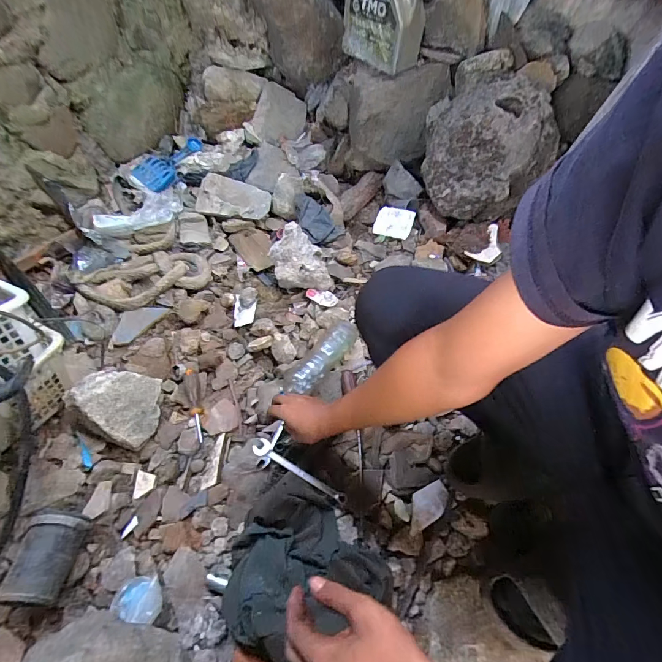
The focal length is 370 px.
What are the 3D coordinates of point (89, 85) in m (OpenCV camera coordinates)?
(-0.568, -0.577, 0.867)

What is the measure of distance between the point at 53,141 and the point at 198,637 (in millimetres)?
1030

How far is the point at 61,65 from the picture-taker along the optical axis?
0.807 metres

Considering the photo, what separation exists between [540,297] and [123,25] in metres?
1.180

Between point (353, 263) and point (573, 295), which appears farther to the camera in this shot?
point (353, 263)

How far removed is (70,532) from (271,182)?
915 mm

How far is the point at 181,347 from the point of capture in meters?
0.803

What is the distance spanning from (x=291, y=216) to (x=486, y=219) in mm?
512

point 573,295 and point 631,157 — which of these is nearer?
point 631,157

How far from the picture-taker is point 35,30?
74.3 centimetres

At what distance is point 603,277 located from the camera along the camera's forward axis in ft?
0.745

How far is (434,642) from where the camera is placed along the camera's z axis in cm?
54.6

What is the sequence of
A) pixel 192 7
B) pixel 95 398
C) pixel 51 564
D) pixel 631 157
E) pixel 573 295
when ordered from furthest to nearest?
pixel 192 7, pixel 95 398, pixel 51 564, pixel 573 295, pixel 631 157

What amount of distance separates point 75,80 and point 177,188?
0.298 m

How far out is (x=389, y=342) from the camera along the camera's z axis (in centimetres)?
45.9

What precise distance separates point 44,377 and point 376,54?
1.010m

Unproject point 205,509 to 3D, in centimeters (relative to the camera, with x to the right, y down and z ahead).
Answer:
(-21.8, 31.0, 64.0)

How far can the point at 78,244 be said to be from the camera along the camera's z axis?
0.885 m

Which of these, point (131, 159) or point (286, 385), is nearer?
point (286, 385)

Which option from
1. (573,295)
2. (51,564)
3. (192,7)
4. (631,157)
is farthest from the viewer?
(192,7)

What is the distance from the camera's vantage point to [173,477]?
2.214 ft

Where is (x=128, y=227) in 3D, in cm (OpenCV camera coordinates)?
(-51.0, -26.2, 92.9)

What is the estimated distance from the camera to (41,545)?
1.781ft
